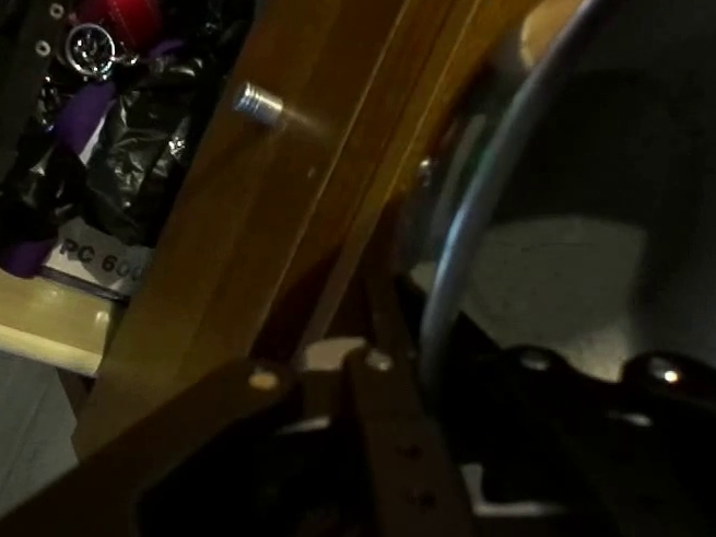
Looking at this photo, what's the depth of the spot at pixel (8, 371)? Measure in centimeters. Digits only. 127.6
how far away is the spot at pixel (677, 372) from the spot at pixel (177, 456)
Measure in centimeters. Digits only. 7.5
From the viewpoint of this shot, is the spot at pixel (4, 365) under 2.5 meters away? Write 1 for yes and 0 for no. 1
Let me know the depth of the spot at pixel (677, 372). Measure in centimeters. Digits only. 12.7
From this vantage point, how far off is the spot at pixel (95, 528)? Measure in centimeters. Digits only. 8.9
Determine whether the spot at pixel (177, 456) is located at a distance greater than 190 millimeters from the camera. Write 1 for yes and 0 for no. 0
